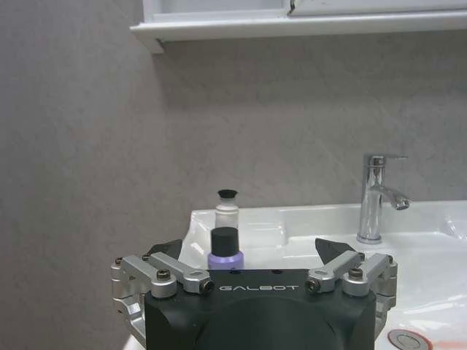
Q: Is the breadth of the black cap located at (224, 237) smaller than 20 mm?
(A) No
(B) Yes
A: A
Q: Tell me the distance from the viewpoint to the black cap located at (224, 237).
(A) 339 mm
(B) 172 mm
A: A
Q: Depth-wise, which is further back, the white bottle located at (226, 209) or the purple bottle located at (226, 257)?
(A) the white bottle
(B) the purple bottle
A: A
